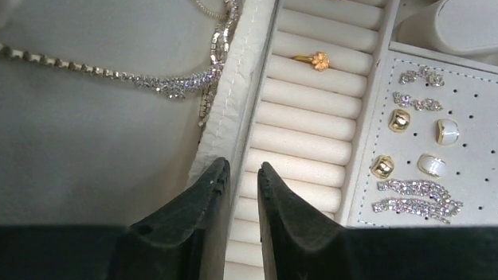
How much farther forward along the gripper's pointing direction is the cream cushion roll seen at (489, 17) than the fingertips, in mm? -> Roughly 79 mm.
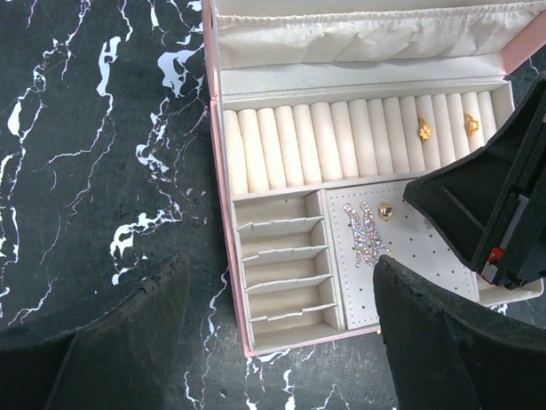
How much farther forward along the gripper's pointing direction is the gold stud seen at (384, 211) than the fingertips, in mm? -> Roughly 97 mm.
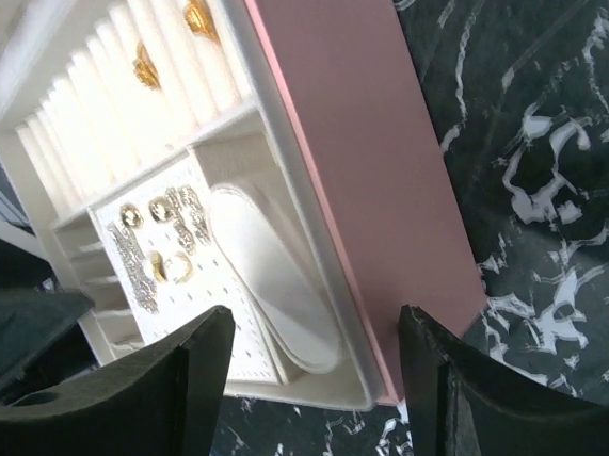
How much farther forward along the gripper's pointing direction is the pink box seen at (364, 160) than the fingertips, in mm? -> Roughly 36 mm.
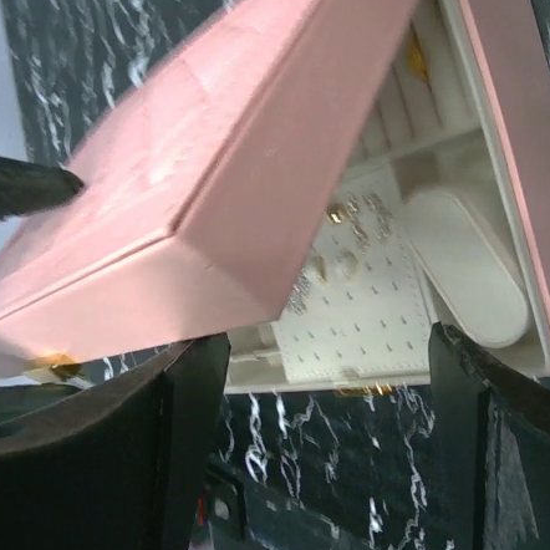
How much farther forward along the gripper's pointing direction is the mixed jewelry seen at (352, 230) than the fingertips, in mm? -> Roughly 99 mm.
